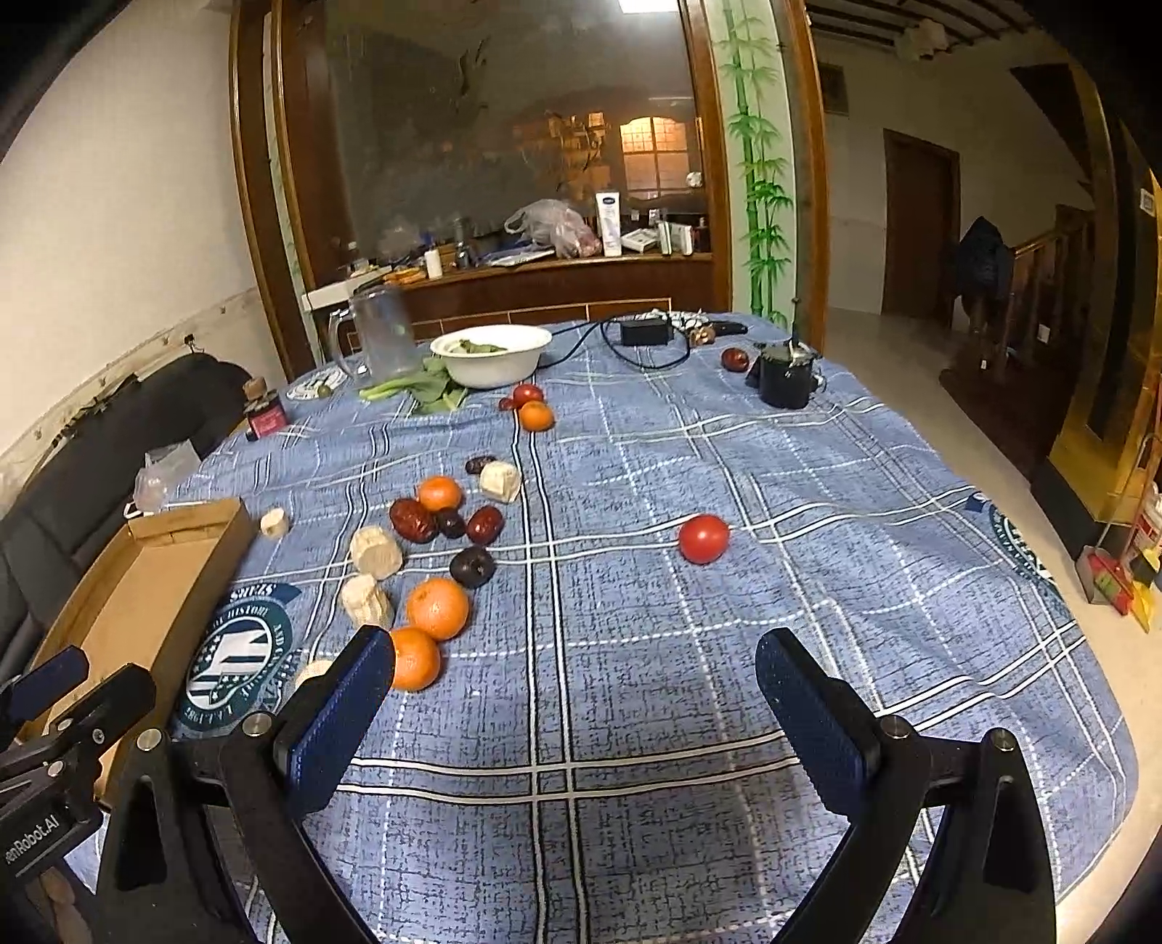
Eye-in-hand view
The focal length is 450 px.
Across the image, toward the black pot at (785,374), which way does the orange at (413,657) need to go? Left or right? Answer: right
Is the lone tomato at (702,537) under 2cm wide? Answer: no
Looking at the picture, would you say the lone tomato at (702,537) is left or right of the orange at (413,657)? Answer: right
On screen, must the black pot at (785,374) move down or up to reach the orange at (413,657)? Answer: down
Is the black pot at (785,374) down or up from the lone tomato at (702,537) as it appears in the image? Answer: up
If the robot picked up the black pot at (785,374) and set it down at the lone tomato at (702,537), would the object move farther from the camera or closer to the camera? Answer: closer
